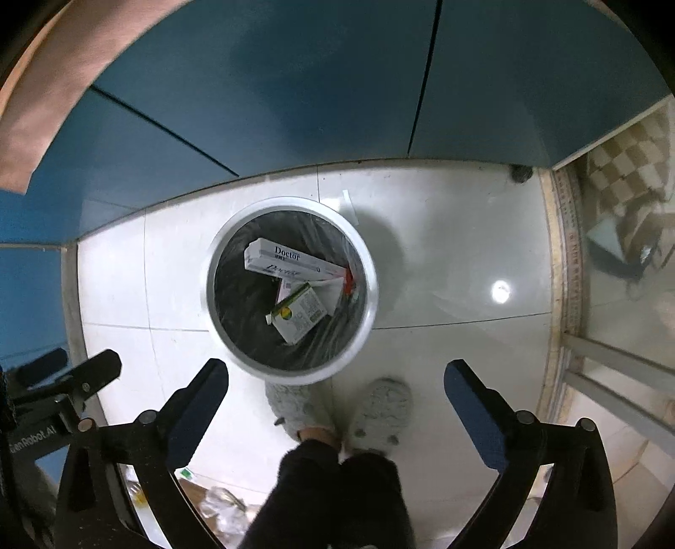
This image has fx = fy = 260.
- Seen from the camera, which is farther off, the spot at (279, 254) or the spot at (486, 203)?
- The spot at (486, 203)
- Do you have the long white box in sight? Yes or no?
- Yes
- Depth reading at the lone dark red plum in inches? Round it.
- No lone dark red plum in view
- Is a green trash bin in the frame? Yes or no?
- No
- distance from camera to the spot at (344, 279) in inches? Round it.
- 19 in
